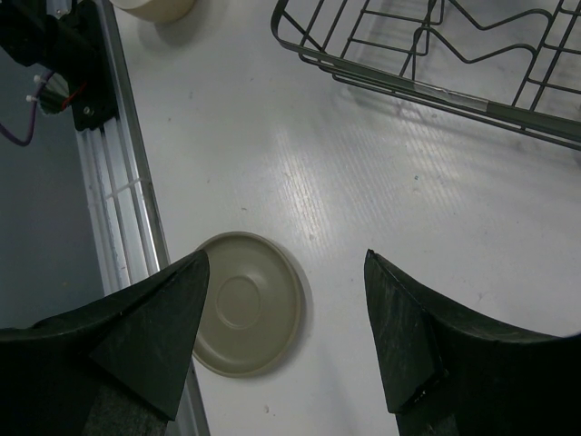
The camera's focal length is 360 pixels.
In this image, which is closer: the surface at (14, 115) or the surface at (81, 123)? The surface at (81, 123), it seems.
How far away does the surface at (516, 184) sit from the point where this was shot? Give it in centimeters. 29.4 cm from the camera.
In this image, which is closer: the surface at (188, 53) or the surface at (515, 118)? The surface at (515, 118) is the nearer one.
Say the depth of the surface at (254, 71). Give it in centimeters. Approximately 40.6 cm.
